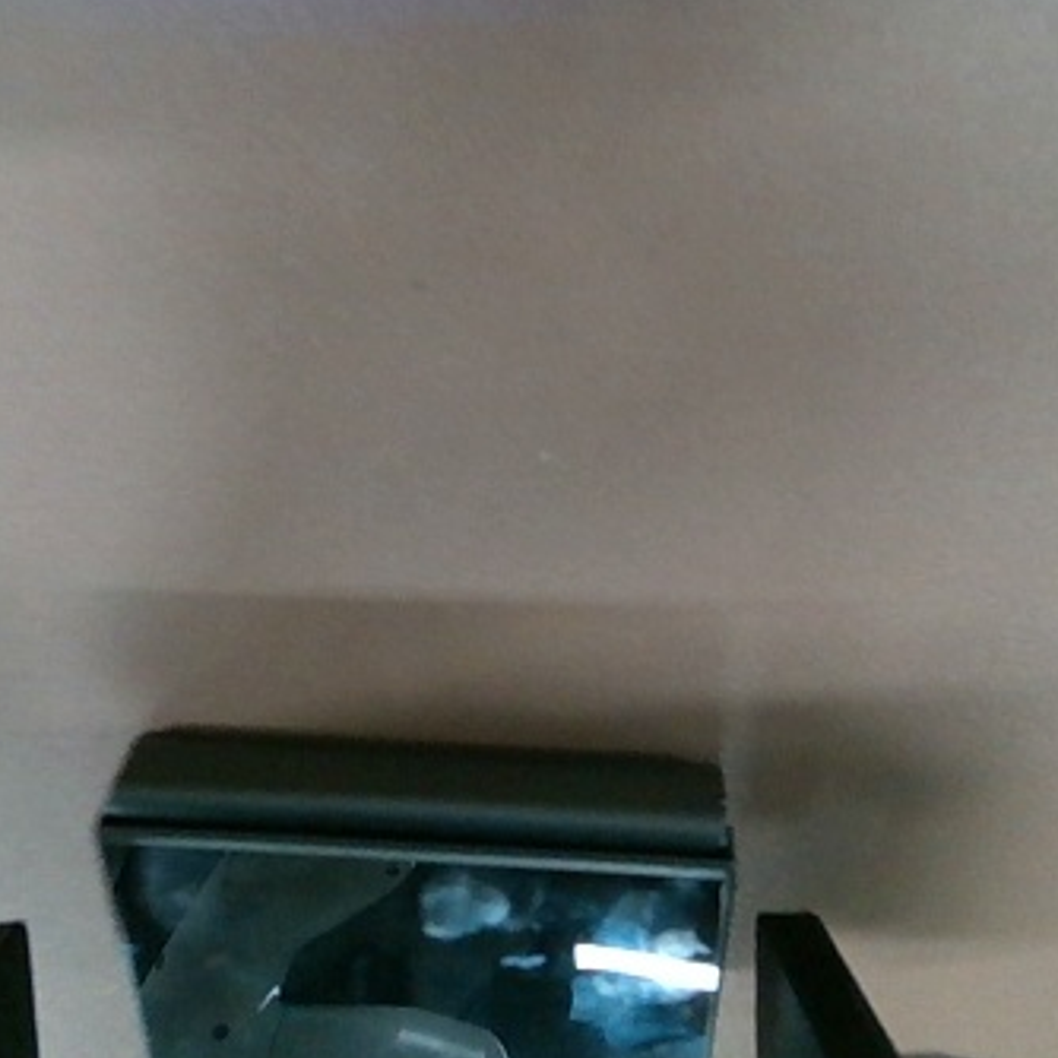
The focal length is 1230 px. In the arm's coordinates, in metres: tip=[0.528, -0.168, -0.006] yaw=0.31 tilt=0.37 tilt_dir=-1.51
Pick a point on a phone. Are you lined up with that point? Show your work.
Phone: at (416, 996)
Where the gripper would land: (396, 939)
Offset right in the picture ≈ 0.005 m
Offset up in the picture ≈ 0.009 m (measured parallel to the ground, though from here the point appears below the landing spot)
Picture right, in the arm's axes = (cos(yaw), sin(yaw)) = (cos(0.31), sin(0.31)) = (0.952, 0.305)
Picture up, in the arm's axes = (-sin(yaw), cos(yaw)) = (-0.305, 0.952)
Move = offset right · picture right + offset up · picture up = 0.005 · (0.952, 0.305) + 0.009 · (-0.305, 0.952) = (0.002, 0.010) m
Goal = tip + move = (0.528, -0.168) + (0.002, 0.010) = (0.530, -0.158) m
Length of the move = √(0.002² + 0.010²) = 0.010 m
Lined up (within 0.02 m)? 0.010 < 0.02, so yes
